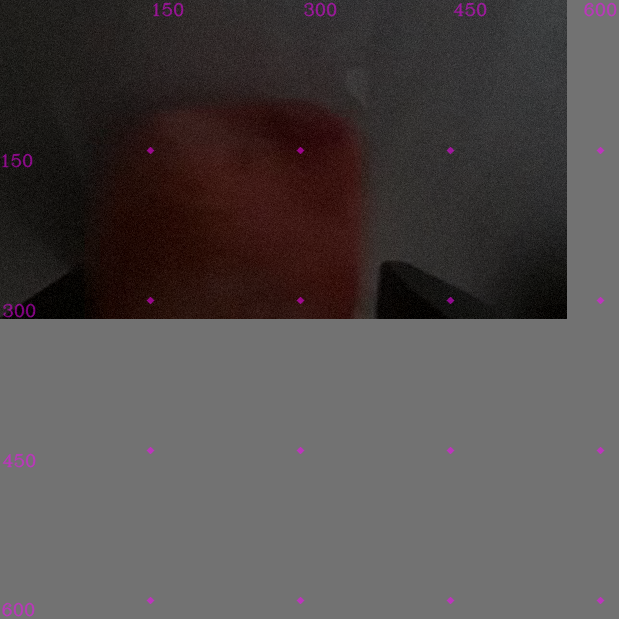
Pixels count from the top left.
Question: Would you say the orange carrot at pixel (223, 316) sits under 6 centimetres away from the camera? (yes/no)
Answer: no

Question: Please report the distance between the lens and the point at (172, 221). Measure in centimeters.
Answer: 8.0 centimetres

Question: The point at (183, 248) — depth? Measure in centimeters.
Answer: 8.0 centimetres

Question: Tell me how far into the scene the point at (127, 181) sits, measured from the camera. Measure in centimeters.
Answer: 8.3 centimetres

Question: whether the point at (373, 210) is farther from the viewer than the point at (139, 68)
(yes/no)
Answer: yes

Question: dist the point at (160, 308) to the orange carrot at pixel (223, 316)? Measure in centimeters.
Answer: 0.9 centimetres

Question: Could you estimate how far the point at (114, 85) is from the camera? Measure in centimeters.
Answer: 8.6 centimetres

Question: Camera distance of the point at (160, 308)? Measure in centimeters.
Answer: 8.1 centimetres

